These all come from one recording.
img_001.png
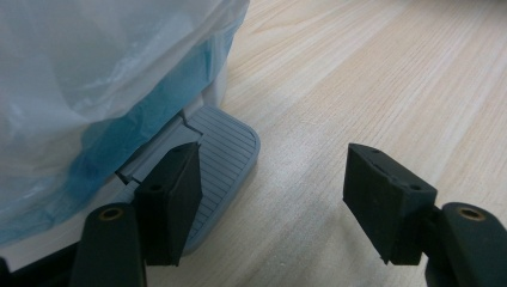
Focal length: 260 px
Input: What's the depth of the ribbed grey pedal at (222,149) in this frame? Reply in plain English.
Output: It's about 12.6 centimeters away.
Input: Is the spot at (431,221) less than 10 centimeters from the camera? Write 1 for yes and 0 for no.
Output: 1
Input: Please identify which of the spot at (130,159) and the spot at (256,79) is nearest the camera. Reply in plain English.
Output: The closer one is the spot at (130,159).
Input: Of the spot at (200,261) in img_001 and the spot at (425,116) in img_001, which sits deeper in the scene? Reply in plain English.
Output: The spot at (425,116) in img_001 is more distant.
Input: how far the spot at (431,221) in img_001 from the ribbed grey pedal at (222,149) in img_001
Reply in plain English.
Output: I'd say 8.7 centimeters.
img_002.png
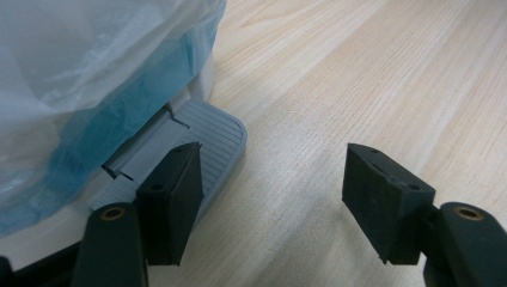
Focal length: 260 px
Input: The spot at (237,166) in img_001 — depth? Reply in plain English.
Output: Roughly 12.2 centimeters.
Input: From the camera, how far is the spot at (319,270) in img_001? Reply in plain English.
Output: I'd estimate 10.4 centimeters.
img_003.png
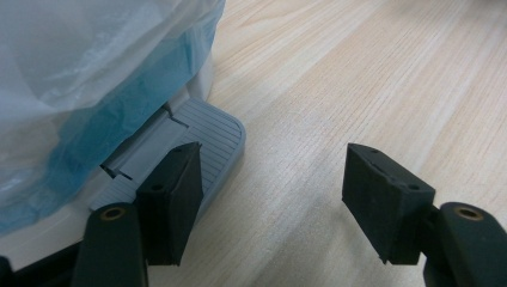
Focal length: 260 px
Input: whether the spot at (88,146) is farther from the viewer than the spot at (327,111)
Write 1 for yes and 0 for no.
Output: 0
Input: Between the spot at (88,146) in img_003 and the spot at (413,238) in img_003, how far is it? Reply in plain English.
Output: I get 10.3 centimeters.
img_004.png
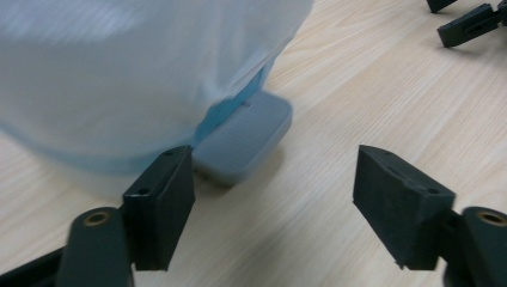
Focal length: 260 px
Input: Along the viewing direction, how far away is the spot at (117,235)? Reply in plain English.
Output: 5.9 centimeters from the camera.
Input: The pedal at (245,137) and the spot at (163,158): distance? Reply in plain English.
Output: Roughly 8.2 centimeters.
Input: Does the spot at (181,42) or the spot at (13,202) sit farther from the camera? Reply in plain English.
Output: It's the spot at (13,202).
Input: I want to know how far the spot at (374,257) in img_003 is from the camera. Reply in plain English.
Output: That's 10.5 centimeters.
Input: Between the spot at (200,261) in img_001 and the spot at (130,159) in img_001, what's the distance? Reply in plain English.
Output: I get 5.0 centimeters.
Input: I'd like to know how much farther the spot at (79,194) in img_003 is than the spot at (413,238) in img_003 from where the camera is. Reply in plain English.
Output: Estimated 2.9 centimeters.
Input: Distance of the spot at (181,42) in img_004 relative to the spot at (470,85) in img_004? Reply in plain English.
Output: It comes to 26.7 centimeters.
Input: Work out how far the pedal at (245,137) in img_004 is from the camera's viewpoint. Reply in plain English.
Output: Somewhere near 16.4 centimeters.
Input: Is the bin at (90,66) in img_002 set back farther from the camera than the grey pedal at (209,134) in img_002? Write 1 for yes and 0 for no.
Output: 0
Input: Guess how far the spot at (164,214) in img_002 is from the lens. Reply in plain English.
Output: 6.6 centimeters from the camera.
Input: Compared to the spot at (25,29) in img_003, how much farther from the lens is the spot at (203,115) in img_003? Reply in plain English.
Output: I'd say 8.9 centimeters.
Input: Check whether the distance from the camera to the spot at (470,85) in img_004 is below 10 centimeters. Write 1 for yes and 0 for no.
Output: 0
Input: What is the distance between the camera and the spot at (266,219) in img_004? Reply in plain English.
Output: Maybe 15.4 centimeters.
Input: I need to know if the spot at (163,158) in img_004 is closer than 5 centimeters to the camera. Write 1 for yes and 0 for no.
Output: 0
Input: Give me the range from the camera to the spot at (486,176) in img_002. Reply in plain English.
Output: Estimated at 12.6 centimeters.
